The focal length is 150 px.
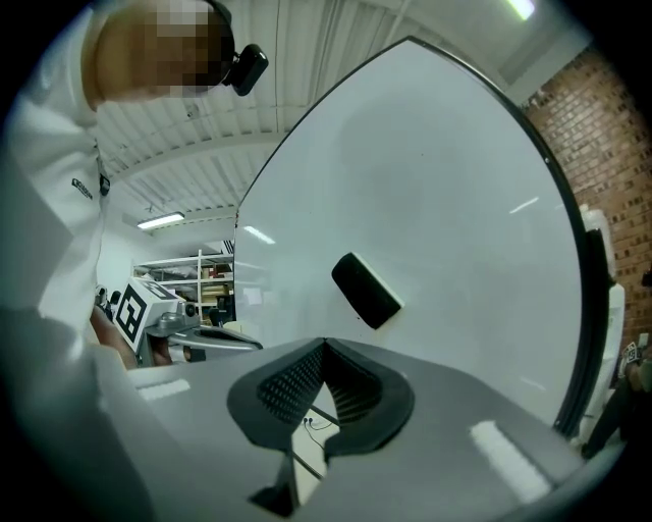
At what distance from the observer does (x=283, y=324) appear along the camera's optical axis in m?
0.41

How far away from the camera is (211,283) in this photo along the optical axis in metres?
2.30

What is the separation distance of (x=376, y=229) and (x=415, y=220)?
6.1 centimetres

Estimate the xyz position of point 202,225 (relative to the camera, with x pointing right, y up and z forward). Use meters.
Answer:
(-2.927, 0.819, 2.948)

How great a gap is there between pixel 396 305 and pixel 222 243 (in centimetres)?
429.9

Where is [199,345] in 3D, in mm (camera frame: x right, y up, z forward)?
(-136, -88, 122)

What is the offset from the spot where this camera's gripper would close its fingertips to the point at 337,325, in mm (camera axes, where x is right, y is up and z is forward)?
(25, -68, 167)

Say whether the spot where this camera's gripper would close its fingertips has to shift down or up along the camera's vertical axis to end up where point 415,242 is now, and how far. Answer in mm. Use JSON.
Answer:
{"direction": "up", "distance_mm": 79}

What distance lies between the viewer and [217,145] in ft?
4.52

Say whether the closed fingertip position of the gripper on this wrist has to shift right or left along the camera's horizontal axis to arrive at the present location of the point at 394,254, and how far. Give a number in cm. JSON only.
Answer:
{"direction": "right", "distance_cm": 10.4}

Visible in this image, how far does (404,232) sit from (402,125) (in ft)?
0.66

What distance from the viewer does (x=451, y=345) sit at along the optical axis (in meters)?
0.15

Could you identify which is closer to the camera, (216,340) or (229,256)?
(216,340)

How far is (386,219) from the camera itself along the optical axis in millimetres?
226

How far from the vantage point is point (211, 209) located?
2811mm

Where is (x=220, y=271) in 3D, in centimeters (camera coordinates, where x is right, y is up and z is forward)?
(-202.0, -20.0, 254.5)

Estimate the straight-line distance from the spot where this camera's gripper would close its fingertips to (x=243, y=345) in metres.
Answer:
0.10

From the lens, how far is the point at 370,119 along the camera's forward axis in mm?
251

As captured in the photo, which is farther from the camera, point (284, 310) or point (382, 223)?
point (284, 310)

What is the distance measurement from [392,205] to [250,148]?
2.15 meters

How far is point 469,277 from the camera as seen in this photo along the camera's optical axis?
5.74 inches

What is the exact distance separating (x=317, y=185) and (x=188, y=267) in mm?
4482

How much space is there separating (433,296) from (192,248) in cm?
459.4

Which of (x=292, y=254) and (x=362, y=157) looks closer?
(x=362, y=157)

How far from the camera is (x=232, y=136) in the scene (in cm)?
142.5

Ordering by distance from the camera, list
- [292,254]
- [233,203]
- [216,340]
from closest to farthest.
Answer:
[216,340] < [292,254] < [233,203]

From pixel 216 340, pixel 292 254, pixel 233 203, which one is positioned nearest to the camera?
pixel 216 340
